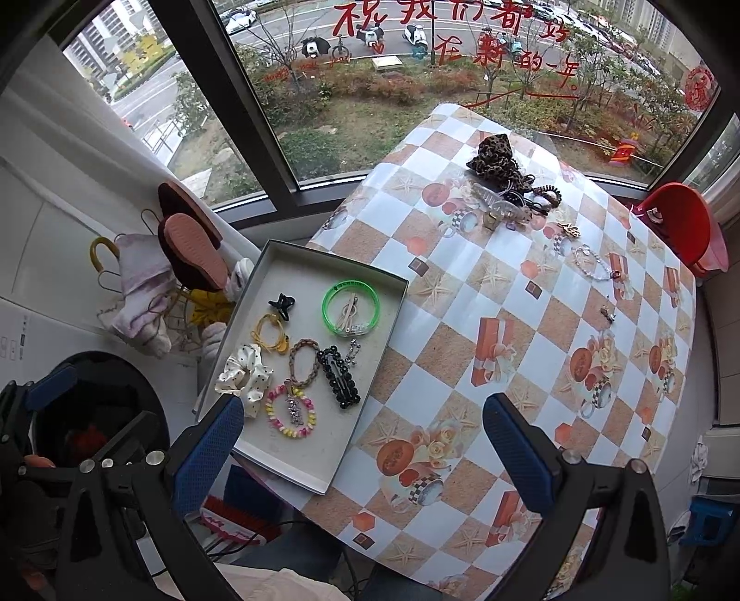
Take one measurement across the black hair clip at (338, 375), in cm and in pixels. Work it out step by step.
True span ~ 7.9 cm
Edge pixels: (326, 349), (352, 404)
Apparent span = sqrt((352 - 326)**2 + (404 - 349)**2) = 61 px
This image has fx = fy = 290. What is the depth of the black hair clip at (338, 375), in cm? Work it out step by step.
Depth = focal length * true span / apparent span = 290 * 7.9 / 61 = 37.6 cm
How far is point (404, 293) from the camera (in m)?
0.349
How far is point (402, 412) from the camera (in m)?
0.348
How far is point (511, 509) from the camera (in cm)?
28.8
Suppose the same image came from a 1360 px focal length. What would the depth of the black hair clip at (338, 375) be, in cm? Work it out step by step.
Depth = focal length * true span / apparent span = 1360 * 7.9 / 61 = 176.1 cm
